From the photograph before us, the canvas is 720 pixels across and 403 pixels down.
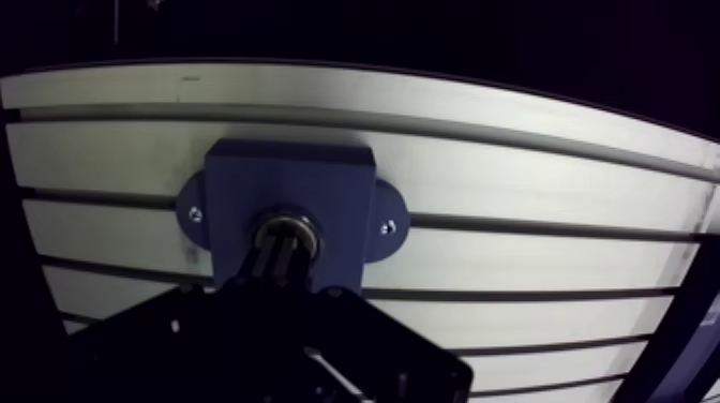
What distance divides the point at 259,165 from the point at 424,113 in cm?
8.0

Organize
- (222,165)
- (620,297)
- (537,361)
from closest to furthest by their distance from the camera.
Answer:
(222,165), (620,297), (537,361)

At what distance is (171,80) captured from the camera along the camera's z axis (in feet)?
0.574

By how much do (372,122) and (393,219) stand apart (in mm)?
48

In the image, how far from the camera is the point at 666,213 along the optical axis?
0.724ft

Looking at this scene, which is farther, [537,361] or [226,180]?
[537,361]

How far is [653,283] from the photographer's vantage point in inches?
9.76

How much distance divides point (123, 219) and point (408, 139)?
0.163 metres

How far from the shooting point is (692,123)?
7.67 inches

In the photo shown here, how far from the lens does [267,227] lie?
0.577ft

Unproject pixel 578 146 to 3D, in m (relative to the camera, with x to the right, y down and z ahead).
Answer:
(0.125, -0.037, 0.204)

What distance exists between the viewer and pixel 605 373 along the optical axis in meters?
0.294

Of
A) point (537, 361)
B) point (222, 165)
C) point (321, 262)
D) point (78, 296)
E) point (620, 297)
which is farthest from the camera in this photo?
point (537, 361)

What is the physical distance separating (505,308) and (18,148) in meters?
0.321

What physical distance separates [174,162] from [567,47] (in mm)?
209

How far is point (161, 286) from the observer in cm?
23.0

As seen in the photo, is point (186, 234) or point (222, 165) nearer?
point (222, 165)

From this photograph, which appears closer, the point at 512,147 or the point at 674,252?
the point at 512,147

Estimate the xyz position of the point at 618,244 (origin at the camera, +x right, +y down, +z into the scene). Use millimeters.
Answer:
(173, 21, 229)

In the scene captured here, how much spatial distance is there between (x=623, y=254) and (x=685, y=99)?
11.2cm

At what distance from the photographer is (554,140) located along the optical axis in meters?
0.202

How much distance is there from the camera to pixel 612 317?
0.261 m

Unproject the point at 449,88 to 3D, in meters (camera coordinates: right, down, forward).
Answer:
(0.044, -0.058, 0.183)
